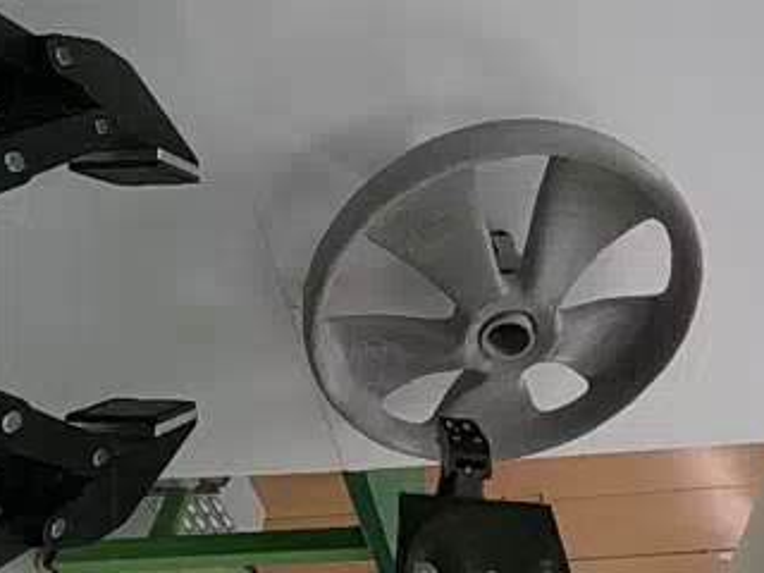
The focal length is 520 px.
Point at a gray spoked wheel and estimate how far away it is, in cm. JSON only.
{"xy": [614, 337], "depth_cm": 41.1}
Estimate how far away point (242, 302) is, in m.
0.497
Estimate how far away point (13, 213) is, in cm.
45.1
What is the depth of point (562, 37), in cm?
36.0
